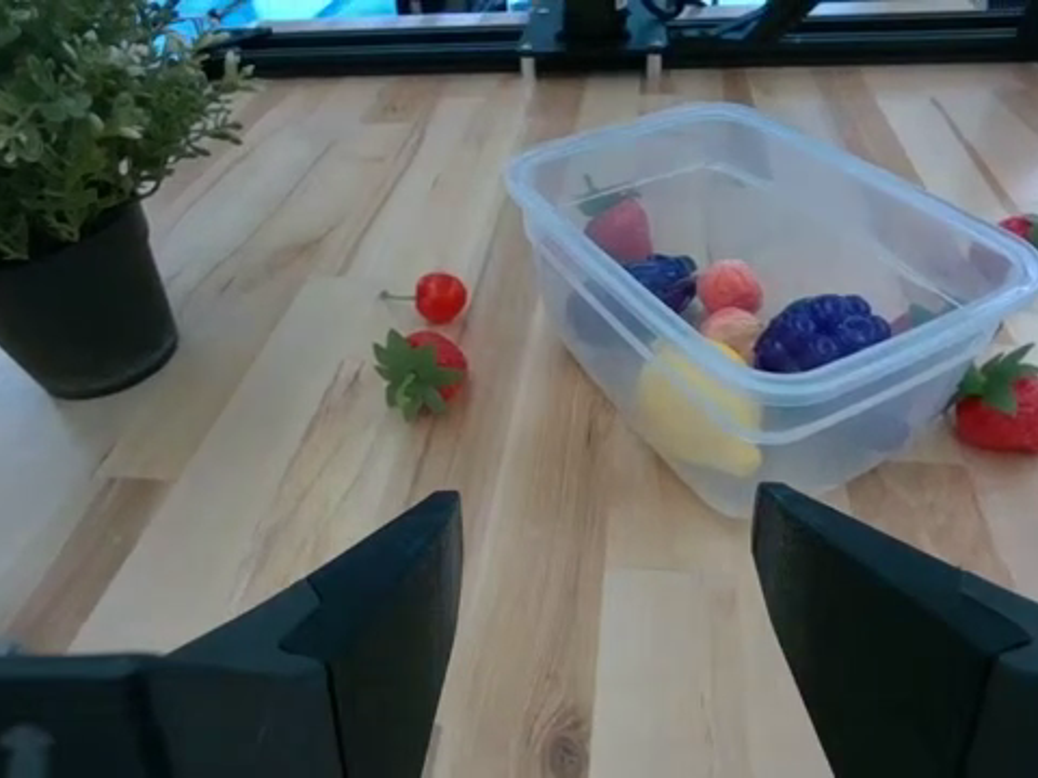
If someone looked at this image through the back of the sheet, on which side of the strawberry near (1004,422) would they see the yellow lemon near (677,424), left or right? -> right
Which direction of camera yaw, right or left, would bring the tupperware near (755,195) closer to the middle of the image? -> right
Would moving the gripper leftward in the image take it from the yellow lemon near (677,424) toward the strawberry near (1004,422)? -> no
